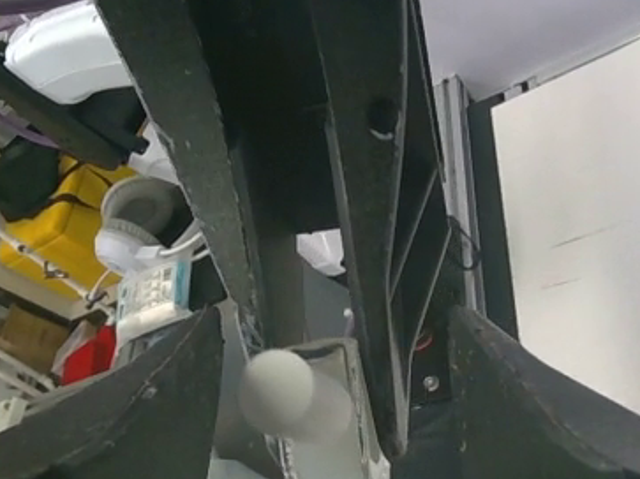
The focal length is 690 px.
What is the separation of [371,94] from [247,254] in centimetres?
4.9

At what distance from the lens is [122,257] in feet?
3.09

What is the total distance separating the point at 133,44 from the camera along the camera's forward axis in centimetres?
16.1

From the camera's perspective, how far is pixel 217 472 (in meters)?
0.67

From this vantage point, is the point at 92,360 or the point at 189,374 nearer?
the point at 189,374

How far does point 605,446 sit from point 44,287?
2827mm

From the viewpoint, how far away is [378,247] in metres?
0.16

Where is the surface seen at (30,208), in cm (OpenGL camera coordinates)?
(-104.0, 11.1, -250.5)

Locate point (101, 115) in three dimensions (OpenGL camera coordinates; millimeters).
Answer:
(-159, 90, -505)

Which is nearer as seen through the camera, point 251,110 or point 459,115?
point 251,110

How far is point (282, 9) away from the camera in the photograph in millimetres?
169

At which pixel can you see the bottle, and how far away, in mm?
[335,428], 147 mm

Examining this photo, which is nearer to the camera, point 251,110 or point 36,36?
point 251,110

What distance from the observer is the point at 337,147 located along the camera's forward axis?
0.16m

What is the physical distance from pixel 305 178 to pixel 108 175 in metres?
2.54

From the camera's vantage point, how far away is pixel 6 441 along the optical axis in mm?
82

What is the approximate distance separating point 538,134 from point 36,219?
7.129 ft

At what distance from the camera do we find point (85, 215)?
8.182ft
